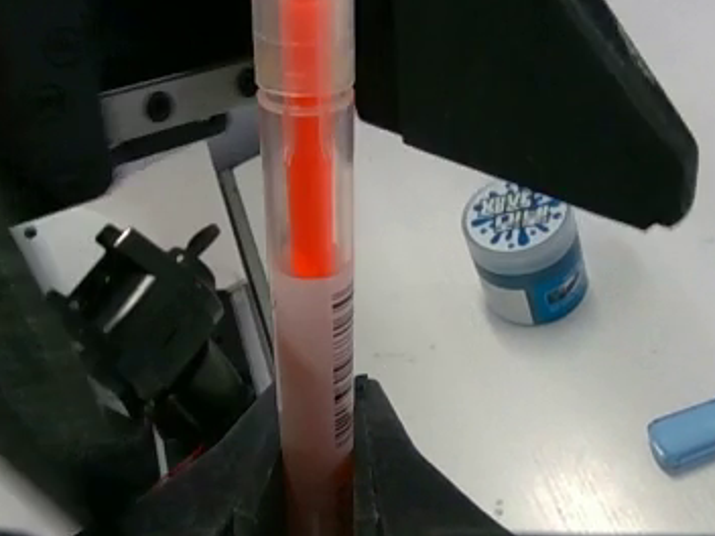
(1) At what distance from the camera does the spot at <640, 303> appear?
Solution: I'd estimate 0.473 meters.
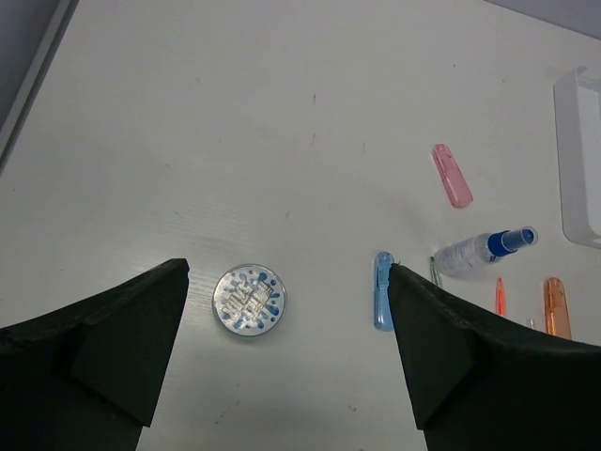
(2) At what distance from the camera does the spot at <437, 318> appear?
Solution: I'd estimate 0.093 meters.
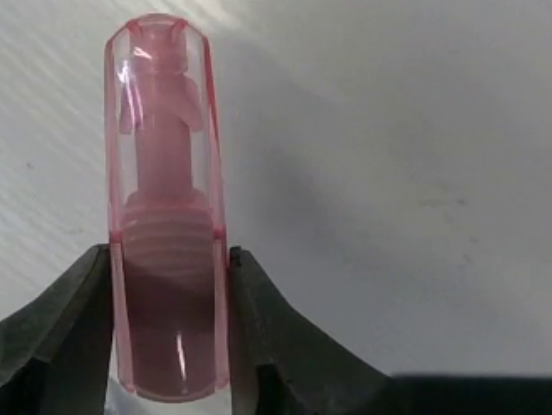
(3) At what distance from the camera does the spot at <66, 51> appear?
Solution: I'd estimate 0.191 meters.
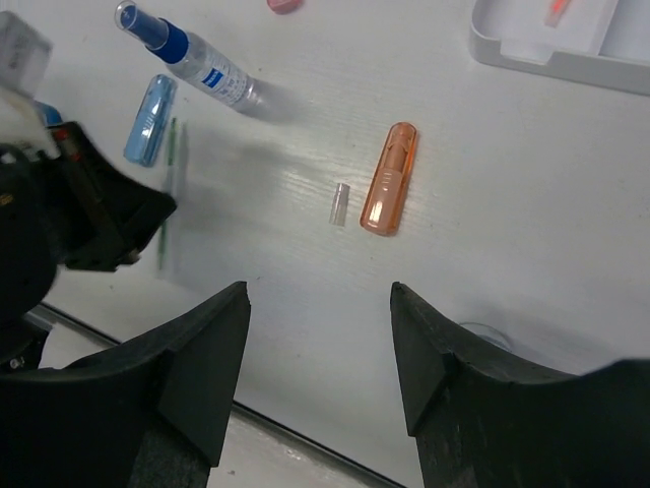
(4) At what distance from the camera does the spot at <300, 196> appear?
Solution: I'd estimate 0.328 meters.
